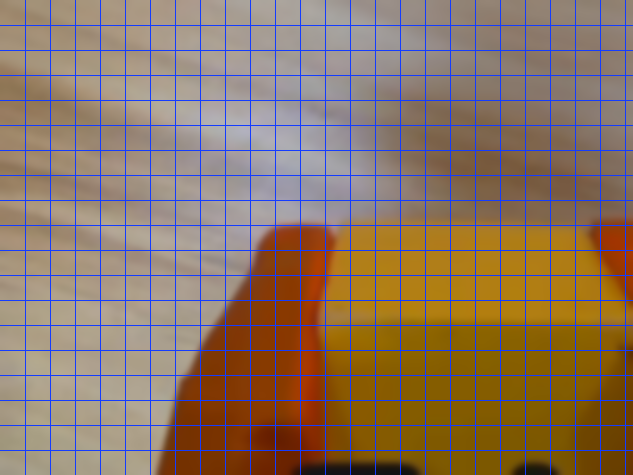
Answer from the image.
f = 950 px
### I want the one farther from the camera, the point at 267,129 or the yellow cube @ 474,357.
The point at 267,129.

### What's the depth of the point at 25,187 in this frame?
Roughly 231 mm.

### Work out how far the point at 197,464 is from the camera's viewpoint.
Roughly 101 mm.

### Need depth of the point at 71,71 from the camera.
Roughly 222 mm.

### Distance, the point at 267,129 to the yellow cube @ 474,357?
Roughly 115 mm.

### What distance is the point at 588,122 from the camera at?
Roughly 207 mm.

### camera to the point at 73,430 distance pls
Roughly 246 mm.

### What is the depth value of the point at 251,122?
Roughly 219 mm.

